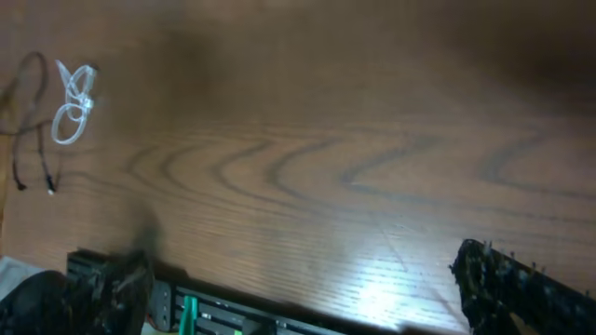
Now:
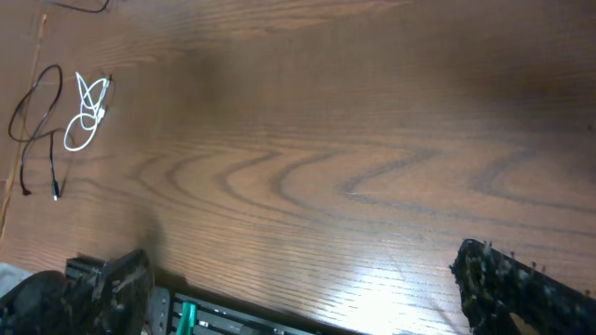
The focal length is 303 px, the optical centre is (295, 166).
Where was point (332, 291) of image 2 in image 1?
[333, 283]
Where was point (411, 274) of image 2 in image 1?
[413, 265]
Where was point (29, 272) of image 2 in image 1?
[32, 266]
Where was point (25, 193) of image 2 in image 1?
[20, 187]
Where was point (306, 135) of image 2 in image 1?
[302, 123]
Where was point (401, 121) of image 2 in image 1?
[402, 106]
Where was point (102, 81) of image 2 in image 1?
[85, 68]
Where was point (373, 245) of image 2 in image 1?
[374, 236]
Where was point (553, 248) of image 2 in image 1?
[561, 239]
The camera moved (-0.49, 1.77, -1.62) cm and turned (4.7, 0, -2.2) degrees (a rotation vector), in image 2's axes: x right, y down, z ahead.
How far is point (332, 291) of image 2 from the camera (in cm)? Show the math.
In image 1: (333, 283)
Lens distortion: small
With the camera's turn undone = (333, 283) rotated by (-4.7, 0, 2.2) degrees = (329, 314)
Parallax in y = 314 - 291 = 23 px
Pixels from centre = 314 - 166 = 148 px
Depth = (focal length * move down - pixels from centre * move ahead) / parallax = (303 * 1.77 - 148 * (-1.62)) / 23 = (536.31 - (-239.76)) / 23 = 776.07 / 23 = 33.7 cm
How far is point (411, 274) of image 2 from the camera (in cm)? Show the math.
In image 1: (413, 265)
Lens distortion: small
With the camera's turn undone = (413, 265) rotated by (-4.7, 0, 2.2) degrees = (412, 298)
Parallax in y = 298 - 274 = 24 px
Pixels from centre = 298 - 166 = 132 px
Depth = (focal length * move down - pixels from centre * move ahead) / parallax = (303 * 1.77 - 132 * (-1.62)) / 24 = (536.31 - (-213.84)) / 24 = 750.15 / 24 = 31.3 cm
